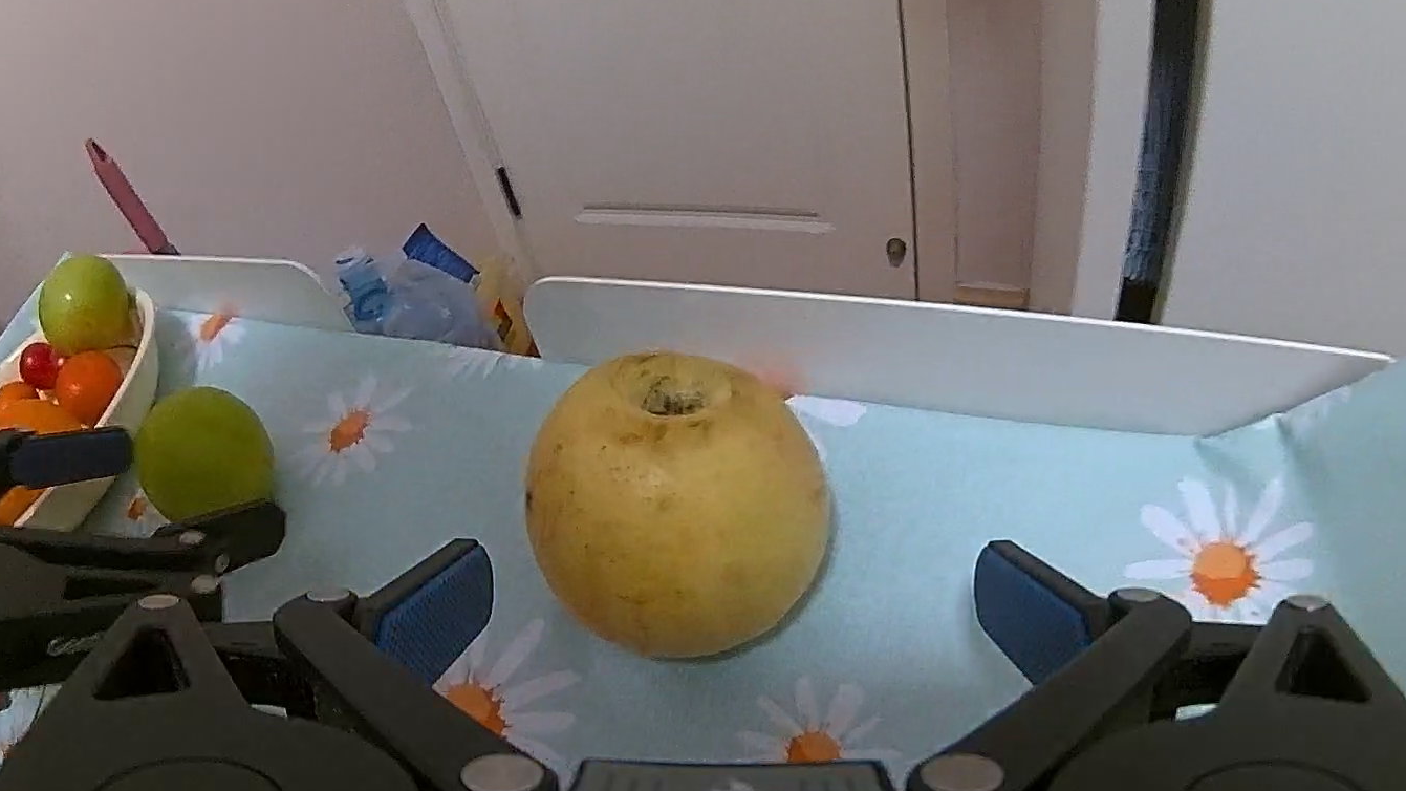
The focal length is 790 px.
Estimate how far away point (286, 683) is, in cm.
7.7
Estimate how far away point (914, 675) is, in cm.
17.1
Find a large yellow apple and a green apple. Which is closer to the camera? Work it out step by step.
Large yellow apple: pixel (674, 482), depth: about 15.5 cm
Green apple: pixel (86, 297), depth: about 29.0 cm
Depths: 15.5 < 29.0
Answer: large yellow apple
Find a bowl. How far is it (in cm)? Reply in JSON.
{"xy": [63, 506], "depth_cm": 23.2}
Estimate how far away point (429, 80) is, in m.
1.279
